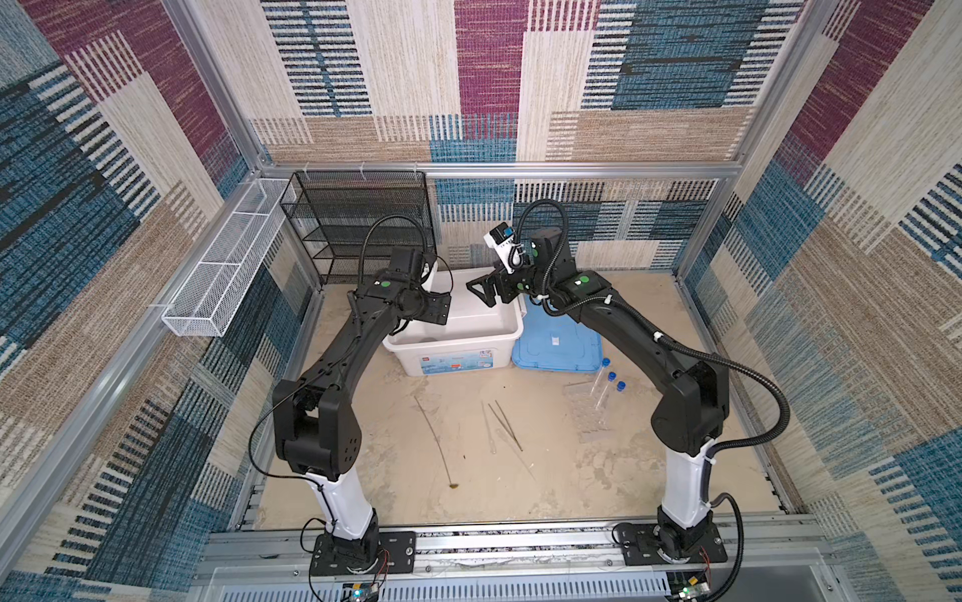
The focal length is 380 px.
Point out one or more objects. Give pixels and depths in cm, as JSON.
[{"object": "metal tweezers", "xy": [511, 432], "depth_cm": 90.1}, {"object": "white wire mesh basket", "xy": [208, 305], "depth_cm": 71.1}, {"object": "aluminium mounting rail", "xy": [570, 551], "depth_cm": 75.5}]
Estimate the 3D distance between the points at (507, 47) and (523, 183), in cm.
32.8
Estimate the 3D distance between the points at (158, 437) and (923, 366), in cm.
124.2
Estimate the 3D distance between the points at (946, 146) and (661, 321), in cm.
65.9
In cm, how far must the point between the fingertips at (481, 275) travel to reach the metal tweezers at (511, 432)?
37.9
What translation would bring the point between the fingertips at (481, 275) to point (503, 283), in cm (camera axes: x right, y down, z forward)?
4.5, 2.5, -9.7
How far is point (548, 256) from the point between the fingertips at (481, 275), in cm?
20.7
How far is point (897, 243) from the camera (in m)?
0.613
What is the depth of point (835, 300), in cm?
72.3
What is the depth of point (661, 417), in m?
0.543
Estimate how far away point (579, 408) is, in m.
0.921
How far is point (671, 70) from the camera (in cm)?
82.2
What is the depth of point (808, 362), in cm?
78.8
